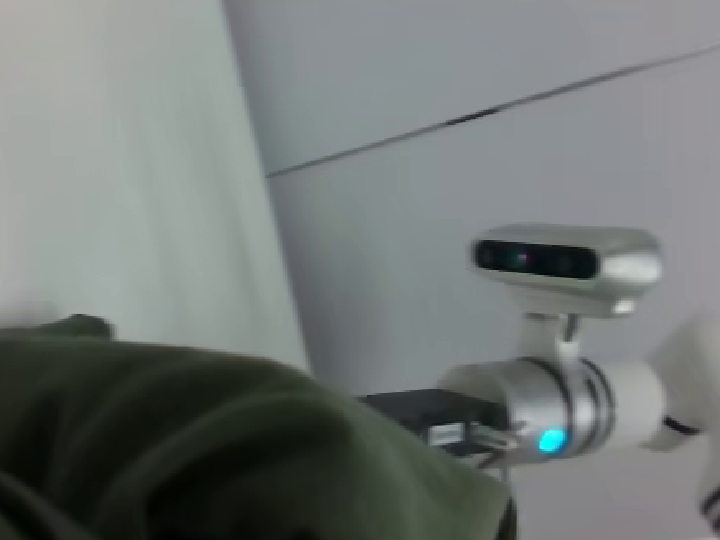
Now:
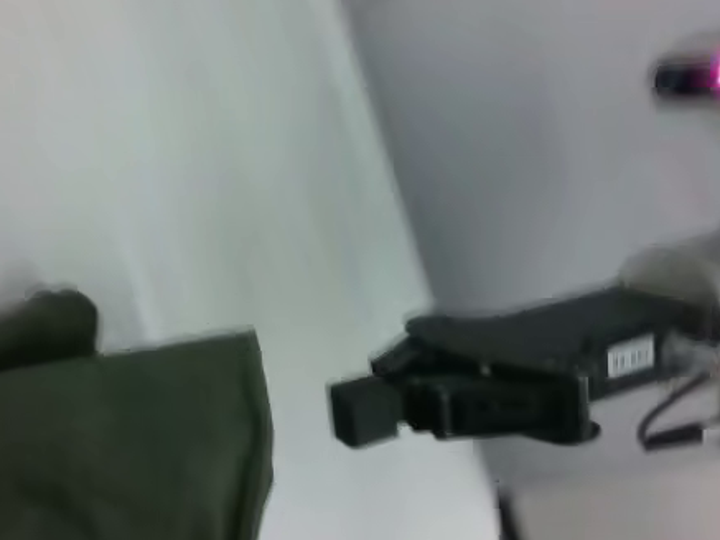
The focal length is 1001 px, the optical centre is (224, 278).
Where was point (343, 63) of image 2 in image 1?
[258, 216]
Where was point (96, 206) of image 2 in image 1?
[97, 271]
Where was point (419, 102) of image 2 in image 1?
[311, 258]
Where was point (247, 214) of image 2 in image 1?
[189, 308]
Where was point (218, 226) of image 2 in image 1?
[169, 310]
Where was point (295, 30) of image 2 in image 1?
[228, 183]
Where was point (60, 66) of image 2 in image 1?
[83, 168]
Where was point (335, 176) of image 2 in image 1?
[247, 299]
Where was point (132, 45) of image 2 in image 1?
[126, 165]
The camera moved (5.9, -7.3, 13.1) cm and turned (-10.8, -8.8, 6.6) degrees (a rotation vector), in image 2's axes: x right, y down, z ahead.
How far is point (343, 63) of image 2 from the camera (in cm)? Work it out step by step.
Same point in image 1: (258, 216)
Lens distortion: small
Corrected for the turn = (258, 216) rotated by (10.8, 8.8, -6.6) degrees = (399, 6)
Disparity in y = 6 − 63 = -57 px
Pixels from centre = 6 − 278 = -272 px
Depth = (focal length × move down − pixels from centre × move ahead) ÷ disparity = (1001 × (-7.3) − (-272) × 13.1) ÷ (-57) = (-7307.3 − (-3563.2)) ÷ (-57) = -3744.1 ÷ (-57) = 65.7 cm
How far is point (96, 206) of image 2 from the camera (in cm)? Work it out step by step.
Same point in image 1: (97, 271)
Lens distortion: small
Corrected for the turn = (97, 271) rotated by (10.8, 8.8, -6.6) degrees = (240, 87)
Disparity in x = 240 − 96 = 144 px
Pixels from centre = 240 − 224 = 16 px
Depth = (focal length × move right − pixels from centre × move ahead) ÷ disparity = (1001 × 5.9 − 16 × 13.1) ÷ 144 = (5905.9 − 209.6) ÷ 144 = 5696.3 ÷ 144 = 39.6 cm
